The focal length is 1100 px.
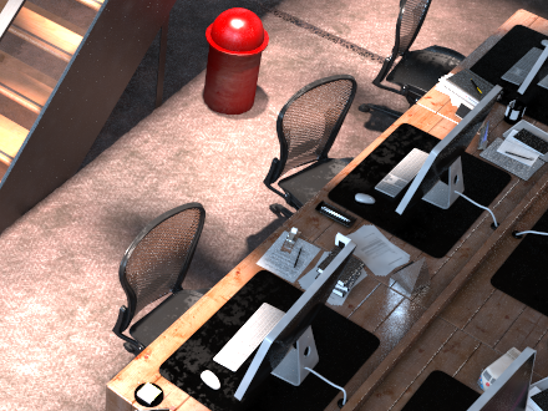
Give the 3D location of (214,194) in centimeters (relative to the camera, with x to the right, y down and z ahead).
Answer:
(-37, -7, 688)

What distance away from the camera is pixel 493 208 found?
19.8 ft

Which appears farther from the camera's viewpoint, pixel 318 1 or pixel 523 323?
pixel 318 1

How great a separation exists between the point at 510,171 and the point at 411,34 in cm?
144

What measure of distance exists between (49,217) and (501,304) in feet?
8.75

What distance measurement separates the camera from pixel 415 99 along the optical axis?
7.30 metres

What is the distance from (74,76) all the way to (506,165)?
247 cm

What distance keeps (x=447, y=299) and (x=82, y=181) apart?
2.52 m

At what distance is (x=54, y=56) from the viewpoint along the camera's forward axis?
6.03 m

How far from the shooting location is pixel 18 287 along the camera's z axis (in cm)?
611

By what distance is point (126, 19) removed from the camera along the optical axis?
6.49 meters

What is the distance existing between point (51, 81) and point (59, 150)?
549mm

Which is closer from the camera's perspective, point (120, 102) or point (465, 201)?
point (465, 201)

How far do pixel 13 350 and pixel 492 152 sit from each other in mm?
2862

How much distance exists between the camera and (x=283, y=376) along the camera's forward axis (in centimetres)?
499

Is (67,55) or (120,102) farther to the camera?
(120,102)

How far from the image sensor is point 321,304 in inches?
190

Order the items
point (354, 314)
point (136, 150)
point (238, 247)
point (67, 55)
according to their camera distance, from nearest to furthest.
1. point (354, 314)
2. point (67, 55)
3. point (238, 247)
4. point (136, 150)

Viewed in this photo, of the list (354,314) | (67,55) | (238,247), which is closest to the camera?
(354,314)

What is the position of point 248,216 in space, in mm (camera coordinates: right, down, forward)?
(-159, 64, 6783)

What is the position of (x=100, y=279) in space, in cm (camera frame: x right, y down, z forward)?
(-99, 42, 624)

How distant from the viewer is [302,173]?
21.2 feet

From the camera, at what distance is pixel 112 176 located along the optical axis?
6.88 meters
